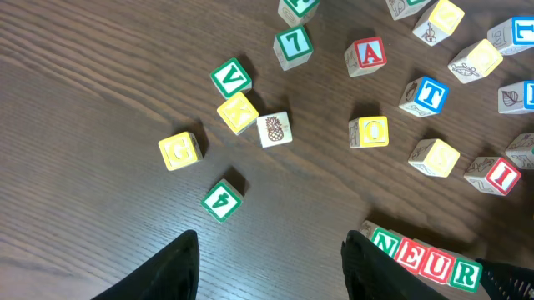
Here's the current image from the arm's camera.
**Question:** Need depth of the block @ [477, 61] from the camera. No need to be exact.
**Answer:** Approximately 11 inches.

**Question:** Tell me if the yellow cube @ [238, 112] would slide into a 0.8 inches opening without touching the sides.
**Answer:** No.

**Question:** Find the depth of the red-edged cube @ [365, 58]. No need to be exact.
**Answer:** Approximately 11 inches.

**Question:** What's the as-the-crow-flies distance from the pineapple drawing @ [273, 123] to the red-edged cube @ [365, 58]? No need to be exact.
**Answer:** Approximately 5 inches.

